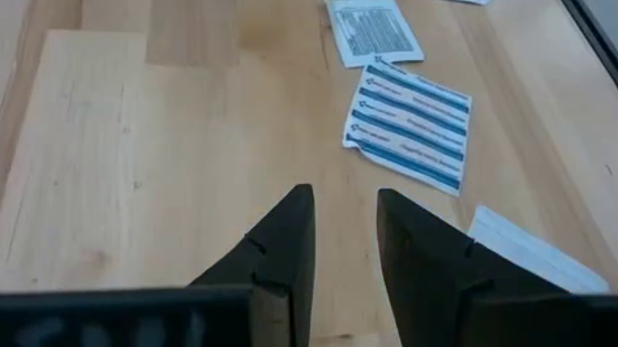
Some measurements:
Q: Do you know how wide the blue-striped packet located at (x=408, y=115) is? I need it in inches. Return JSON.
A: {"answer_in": 2.4}
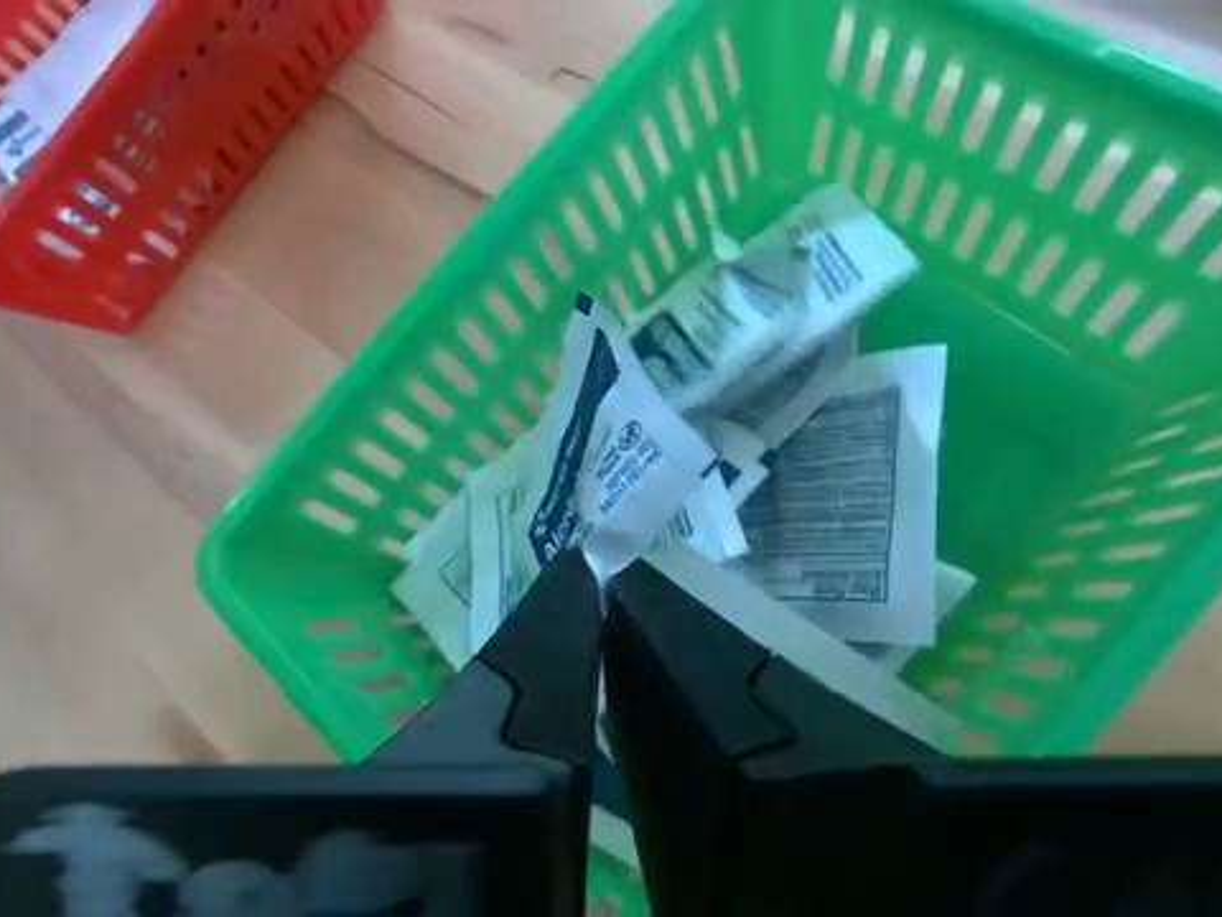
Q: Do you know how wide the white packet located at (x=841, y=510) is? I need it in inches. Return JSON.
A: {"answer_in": 1.1}
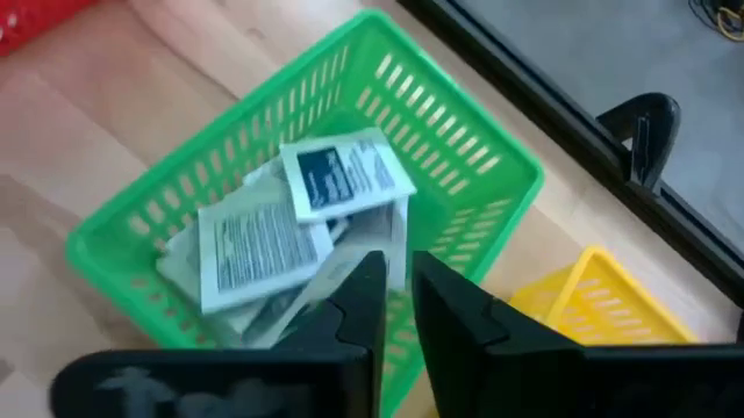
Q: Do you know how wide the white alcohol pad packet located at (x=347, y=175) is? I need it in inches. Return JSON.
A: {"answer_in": 2.0}
